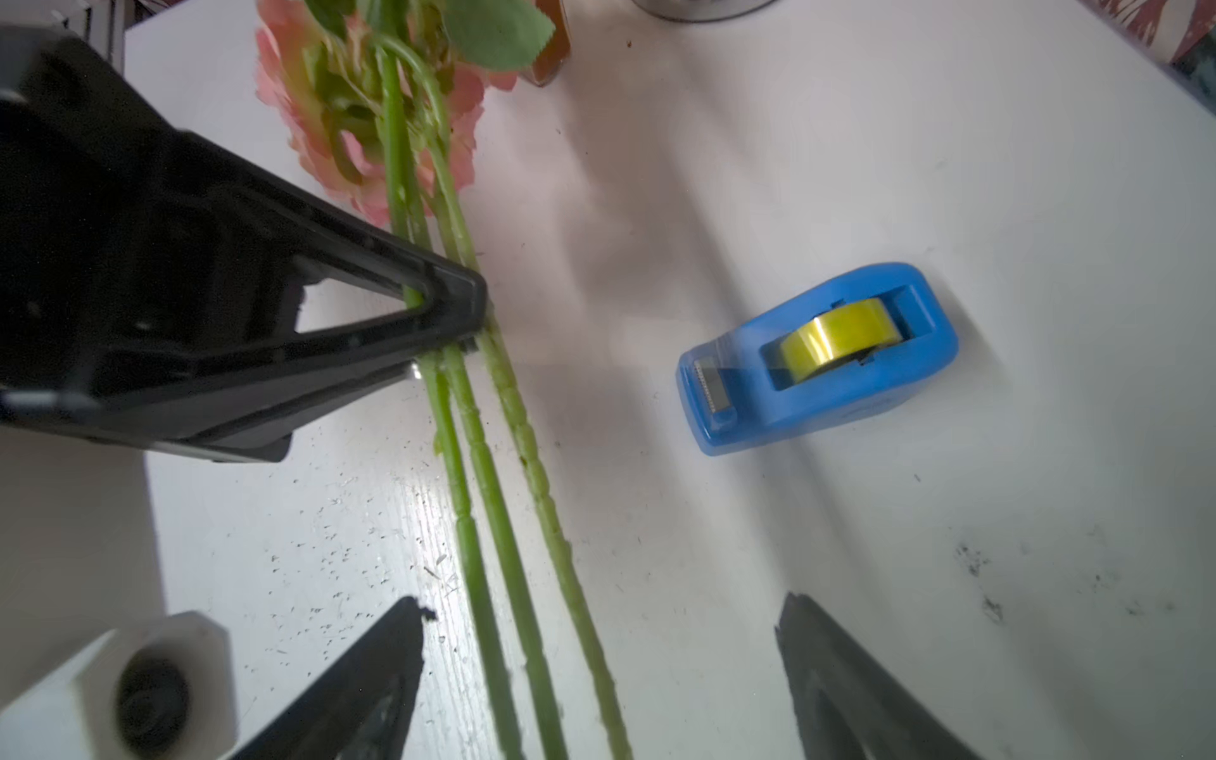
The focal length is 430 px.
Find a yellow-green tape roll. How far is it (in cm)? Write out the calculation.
Position in the image: (836, 336)
Opposite edges: (827, 312), (847, 361)
Size in pixels = √((847 - 827)² + (361 - 312)²) = 53 px
Physical size ≈ 2.1 cm
Depth = focal length · physical size / size in pixels = 430 · 2.1 / 53 = 17.0 cm
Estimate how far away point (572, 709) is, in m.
0.208
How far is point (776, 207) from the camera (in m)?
0.267
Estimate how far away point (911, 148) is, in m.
0.263
